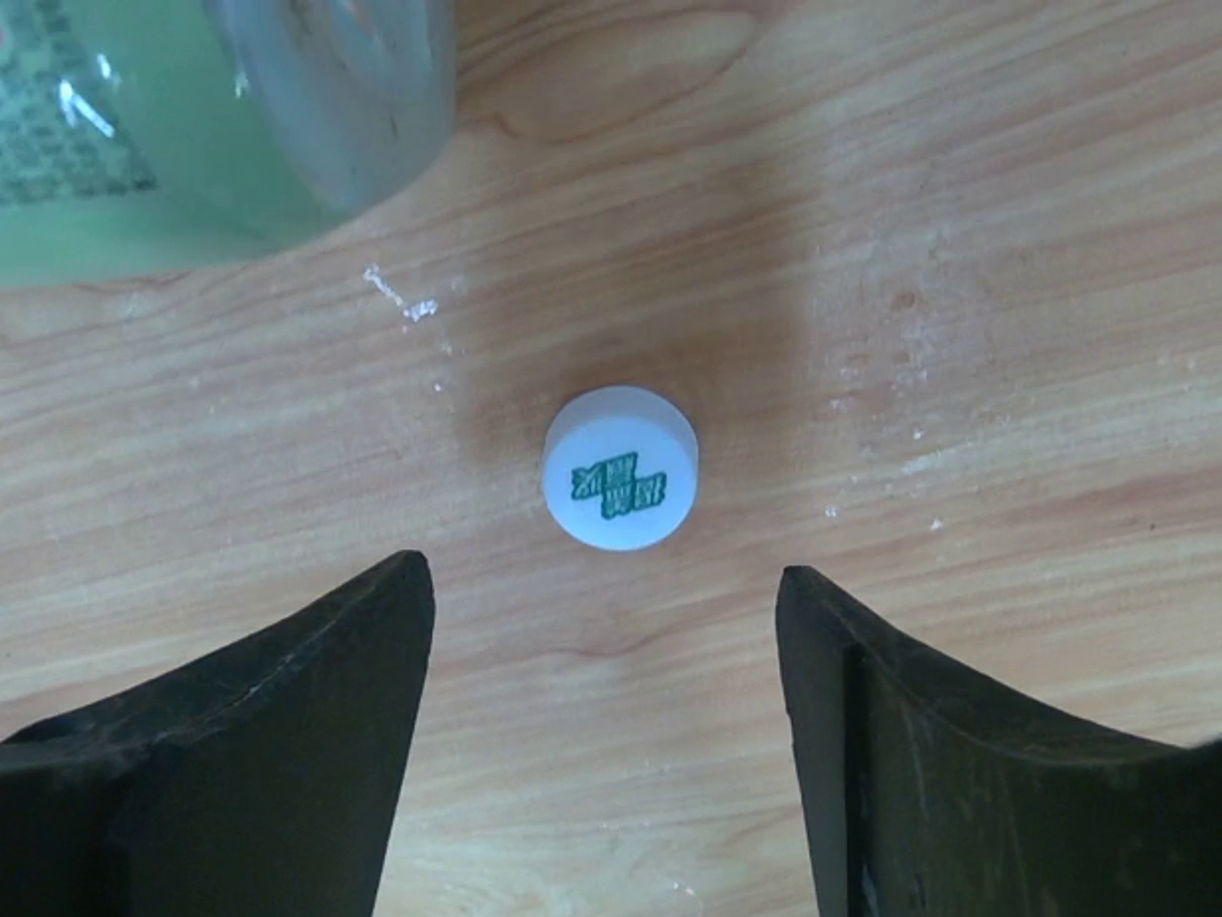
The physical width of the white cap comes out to 0.028 m.
